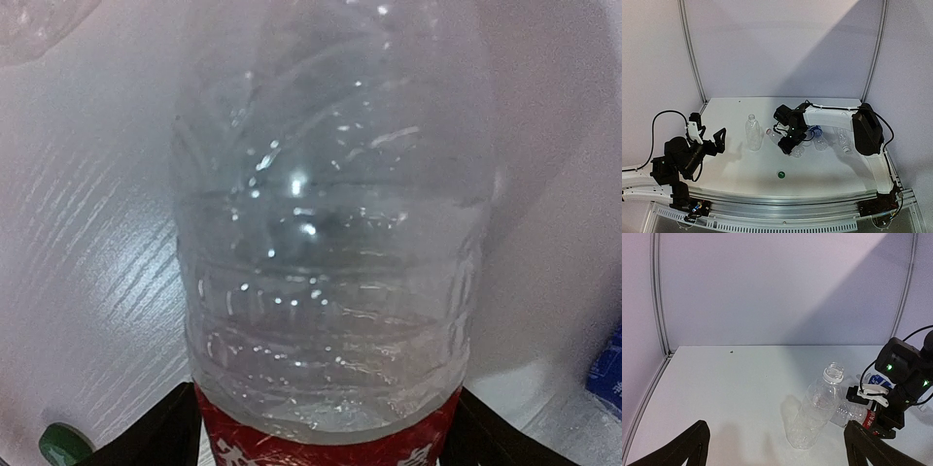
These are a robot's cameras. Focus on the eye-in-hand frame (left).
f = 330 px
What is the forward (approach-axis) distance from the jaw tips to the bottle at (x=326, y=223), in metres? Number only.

0.025

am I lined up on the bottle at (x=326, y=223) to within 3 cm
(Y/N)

N

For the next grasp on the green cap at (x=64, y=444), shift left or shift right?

left

